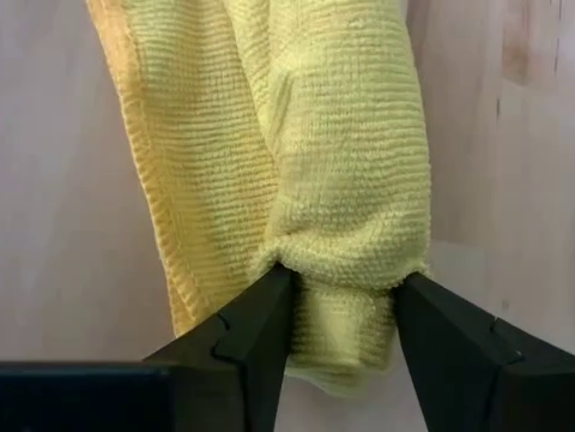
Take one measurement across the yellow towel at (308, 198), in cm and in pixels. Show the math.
True span ≈ 7.2 cm
Edges: (146, 198), (430, 198)
Apparent span = 430 − 146 = 284 px
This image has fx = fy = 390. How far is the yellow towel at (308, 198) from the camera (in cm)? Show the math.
Depth = focal length × true span ÷ apparent span = 390 × 7.2 ÷ 284 = 9.9 cm
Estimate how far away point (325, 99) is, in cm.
9.4
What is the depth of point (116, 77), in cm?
9.9
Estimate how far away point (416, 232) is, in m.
0.094
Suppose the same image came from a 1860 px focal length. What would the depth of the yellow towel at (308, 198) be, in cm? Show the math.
Depth = focal length × true span ÷ apparent span = 1860 × 7.2 ÷ 284 = 47.2 cm
